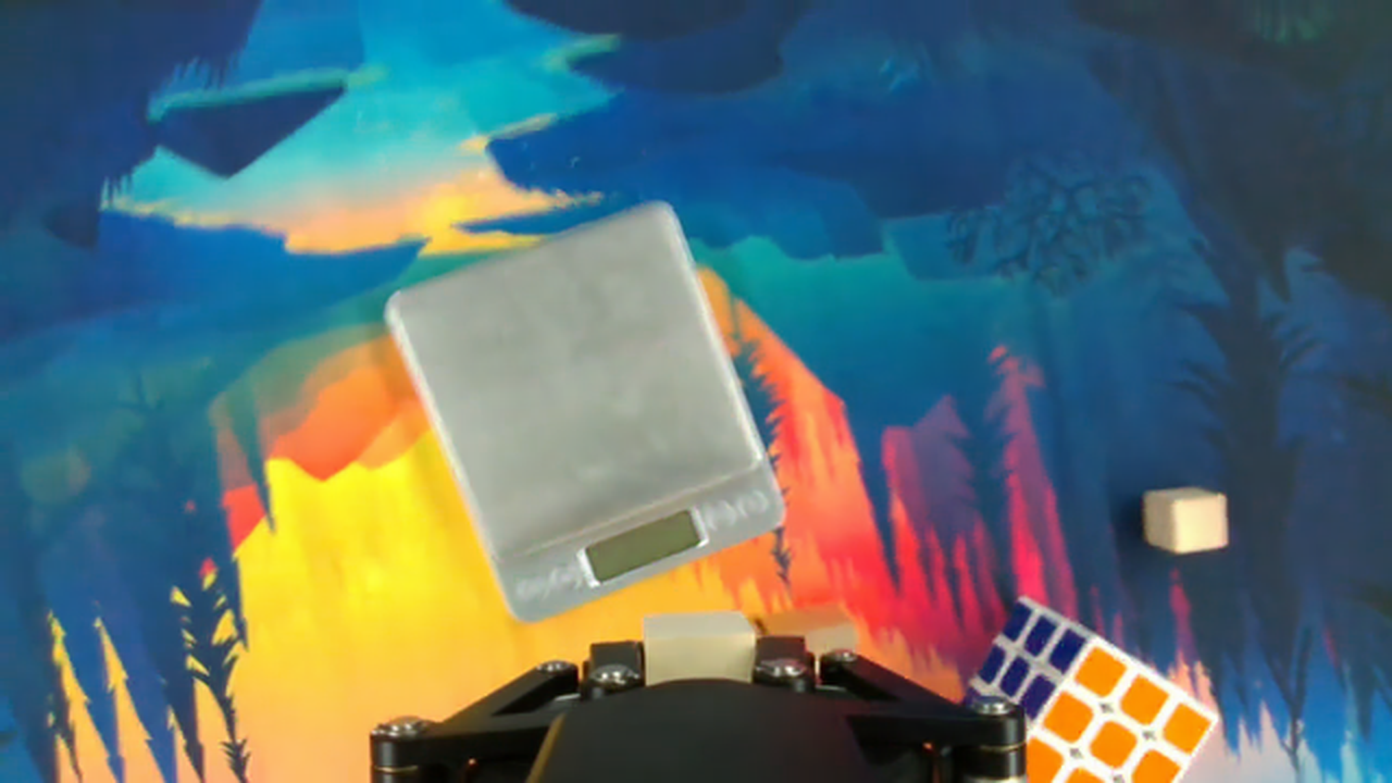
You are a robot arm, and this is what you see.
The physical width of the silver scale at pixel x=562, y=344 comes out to 105 millimetres.
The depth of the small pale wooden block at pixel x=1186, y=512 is 365 millimetres.
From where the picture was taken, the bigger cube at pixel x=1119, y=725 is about 331 millimetres away.
